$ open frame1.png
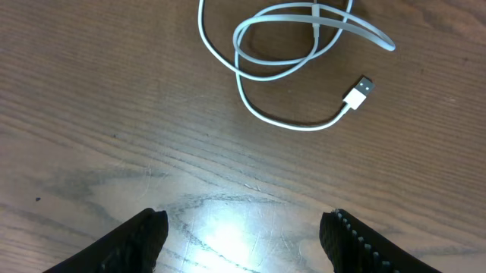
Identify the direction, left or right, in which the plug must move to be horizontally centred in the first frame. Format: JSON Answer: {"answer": "left"}
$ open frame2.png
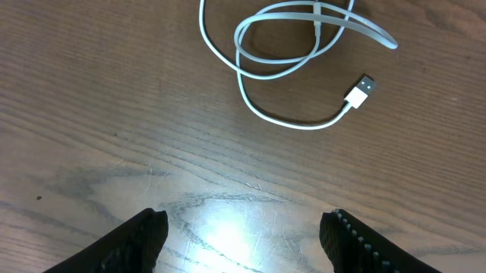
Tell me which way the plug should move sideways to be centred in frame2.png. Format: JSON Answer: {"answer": "left"}
